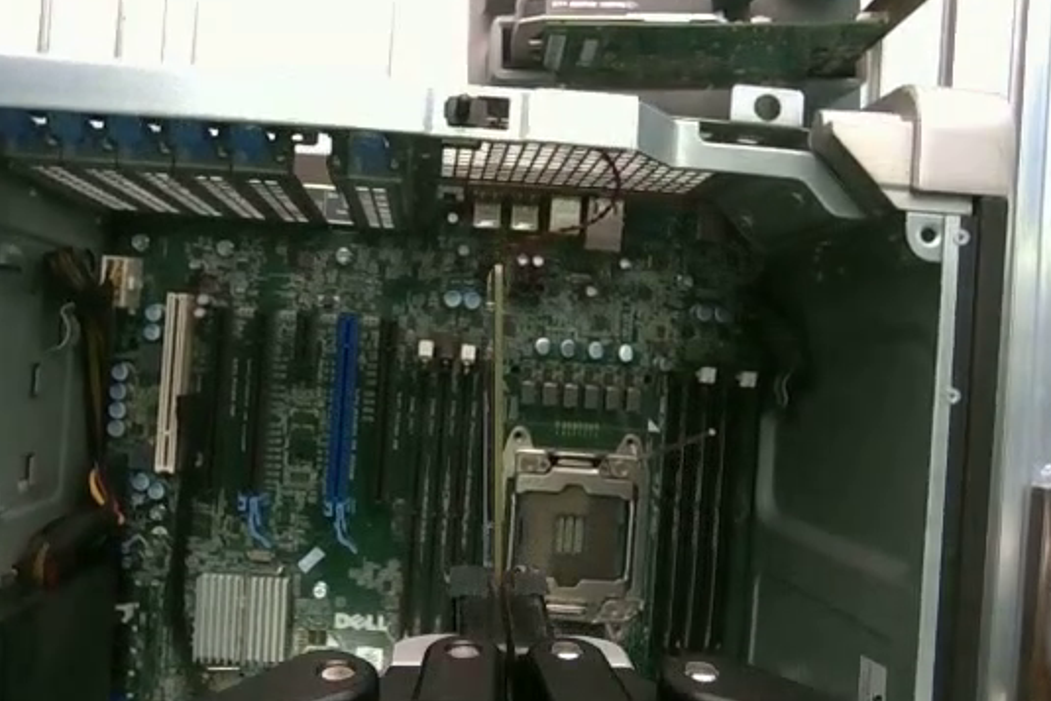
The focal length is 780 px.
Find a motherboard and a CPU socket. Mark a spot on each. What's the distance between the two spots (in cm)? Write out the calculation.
Motherboard: at (354, 415), depth ≈ 38.3 cm
CPU socket: at (576, 503), depth ≈ 38.3 cm
Gap in the image plane ≈ 11.8 cm
Depth gap = 38.3 - 38.3 = 0.0 cm
Total distance = √(gap in the image plane² + depth gap²) = √(11.8² + 0.0²) = 11.8 cm
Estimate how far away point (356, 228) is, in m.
0.384
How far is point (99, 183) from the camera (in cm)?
31.4
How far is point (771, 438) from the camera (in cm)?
38.3
